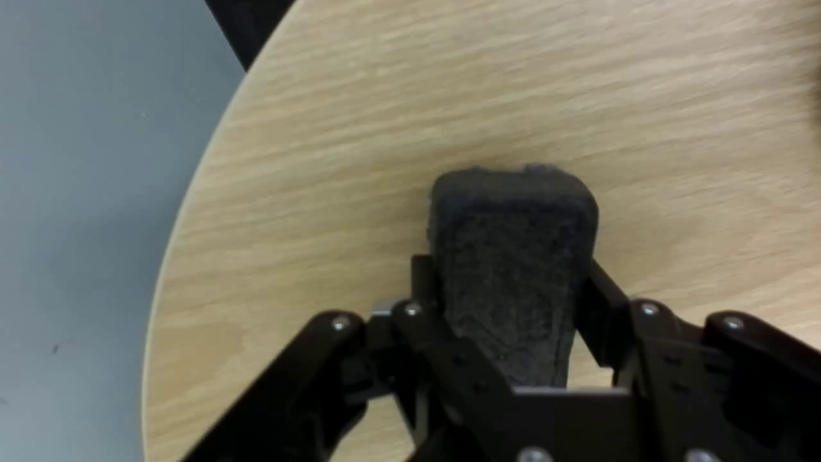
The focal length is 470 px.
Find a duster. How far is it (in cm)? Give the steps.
Position in the image: (513, 269)
Edges: (433, 267), (586, 279)
Span in pixels = sqrt((586 - 433)^2 + (279 - 267)^2) = 153 px
Physical span ≈ 4.7 cm
Depth = focal length * physical span / span in pixels = 470 * 4.7 / 153 = 14.4 cm
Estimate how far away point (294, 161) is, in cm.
16.5
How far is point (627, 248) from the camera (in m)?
0.179
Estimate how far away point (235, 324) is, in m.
0.194
